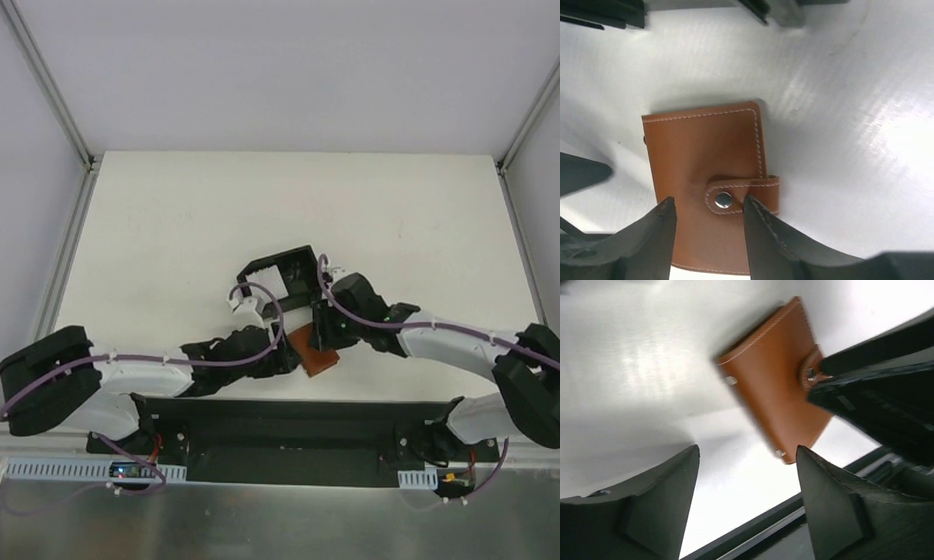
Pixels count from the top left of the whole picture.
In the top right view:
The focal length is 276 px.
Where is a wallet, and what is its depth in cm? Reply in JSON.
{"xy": [697, 163], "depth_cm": 16.4}
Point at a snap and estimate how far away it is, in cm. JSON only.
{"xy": [723, 201], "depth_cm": 16.1}
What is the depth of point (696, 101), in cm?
16.9
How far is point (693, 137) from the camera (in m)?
0.16
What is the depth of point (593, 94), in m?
0.20
